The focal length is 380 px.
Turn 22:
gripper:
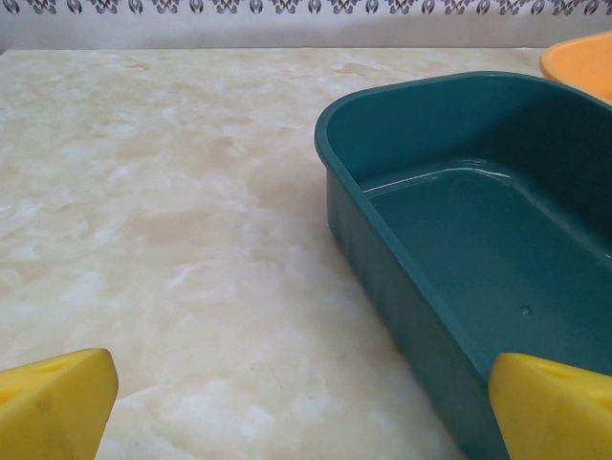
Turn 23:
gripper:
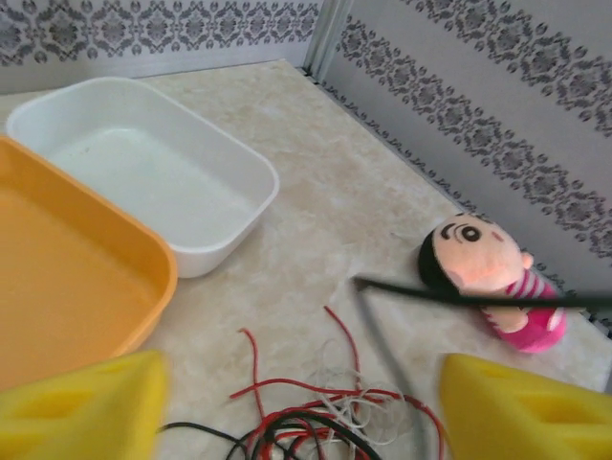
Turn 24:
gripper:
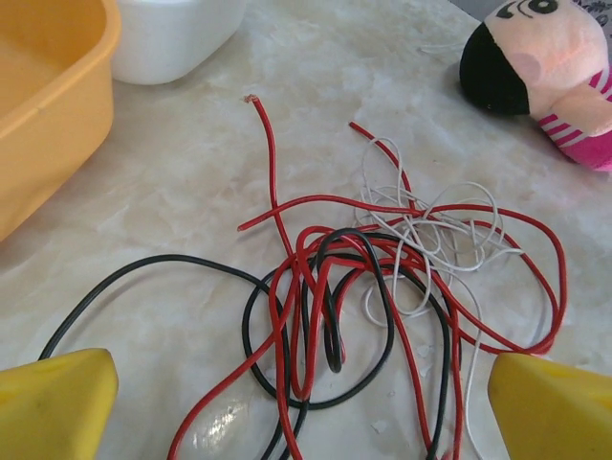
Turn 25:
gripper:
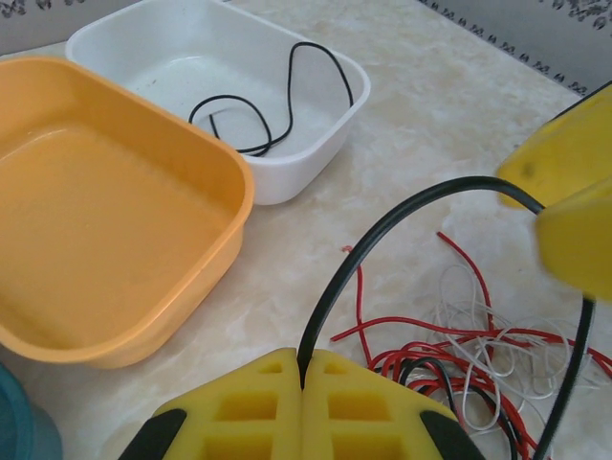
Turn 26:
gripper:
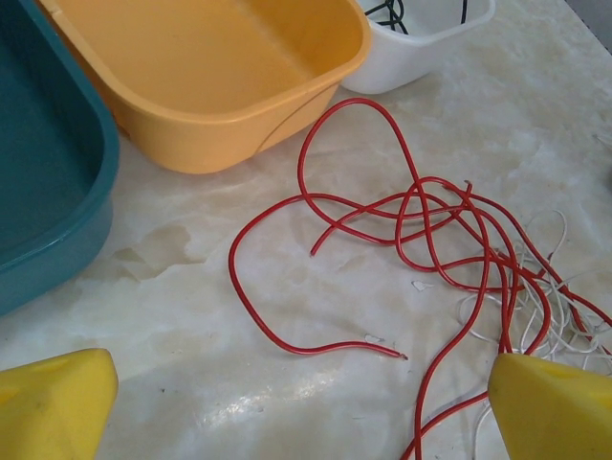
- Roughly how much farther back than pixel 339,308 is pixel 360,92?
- 80 mm
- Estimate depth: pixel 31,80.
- 210 mm
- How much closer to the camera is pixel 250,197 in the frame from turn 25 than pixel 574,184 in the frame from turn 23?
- 310 mm
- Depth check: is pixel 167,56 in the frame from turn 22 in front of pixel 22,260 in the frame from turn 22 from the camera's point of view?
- no
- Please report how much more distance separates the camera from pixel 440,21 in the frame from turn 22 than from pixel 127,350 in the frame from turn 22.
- 230 mm
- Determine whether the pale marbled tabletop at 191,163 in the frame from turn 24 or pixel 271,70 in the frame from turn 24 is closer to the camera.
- the pale marbled tabletop at 191,163 in the frame from turn 24
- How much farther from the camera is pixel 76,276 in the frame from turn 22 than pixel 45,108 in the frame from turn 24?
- 65 mm
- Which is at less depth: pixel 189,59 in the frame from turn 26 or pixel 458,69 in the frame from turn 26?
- pixel 189,59 in the frame from turn 26
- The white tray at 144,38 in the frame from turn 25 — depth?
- 375 mm
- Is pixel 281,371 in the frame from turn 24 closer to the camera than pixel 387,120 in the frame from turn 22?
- yes
